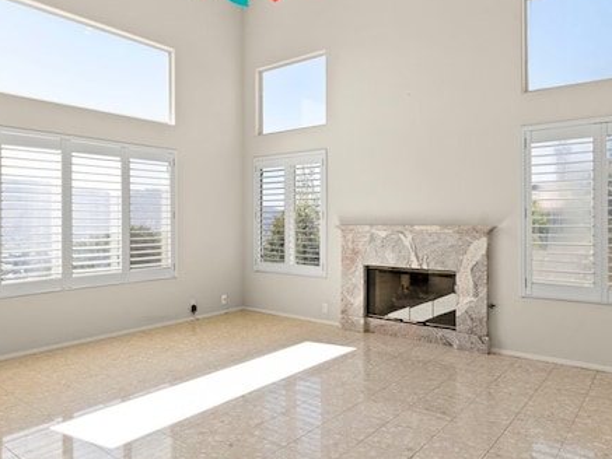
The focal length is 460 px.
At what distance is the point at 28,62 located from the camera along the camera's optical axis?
477 centimetres

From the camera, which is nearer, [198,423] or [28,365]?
[198,423]

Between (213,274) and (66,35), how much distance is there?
3.34 metres

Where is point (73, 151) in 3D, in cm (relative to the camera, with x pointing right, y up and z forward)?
(-246, 84, 504)

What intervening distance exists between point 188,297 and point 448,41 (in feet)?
14.6

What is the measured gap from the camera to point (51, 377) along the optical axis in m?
4.11

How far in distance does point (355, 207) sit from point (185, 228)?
224 centimetres

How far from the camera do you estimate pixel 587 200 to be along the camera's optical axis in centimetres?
396

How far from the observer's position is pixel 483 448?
2.69 metres

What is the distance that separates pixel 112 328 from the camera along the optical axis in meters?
5.45

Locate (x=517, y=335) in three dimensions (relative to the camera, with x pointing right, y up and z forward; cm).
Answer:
(205, -102, 441)

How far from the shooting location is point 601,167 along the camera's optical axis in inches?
152

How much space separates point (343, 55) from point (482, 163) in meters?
2.27

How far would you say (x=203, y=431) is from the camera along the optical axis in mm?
3012

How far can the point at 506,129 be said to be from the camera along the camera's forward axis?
4420 millimetres

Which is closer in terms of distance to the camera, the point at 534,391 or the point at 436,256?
the point at 534,391

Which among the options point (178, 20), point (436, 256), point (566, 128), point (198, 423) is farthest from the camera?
point (178, 20)

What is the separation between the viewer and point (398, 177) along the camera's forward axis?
17.1 feet

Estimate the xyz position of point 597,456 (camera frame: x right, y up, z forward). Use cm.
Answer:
(164, -128, 257)

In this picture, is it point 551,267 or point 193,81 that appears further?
point 193,81

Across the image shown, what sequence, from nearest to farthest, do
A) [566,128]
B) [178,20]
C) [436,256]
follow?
[566,128] < [436,256] < [178,20]

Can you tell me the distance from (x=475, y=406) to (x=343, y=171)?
3.21 meters

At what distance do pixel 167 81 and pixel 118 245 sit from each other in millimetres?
2175
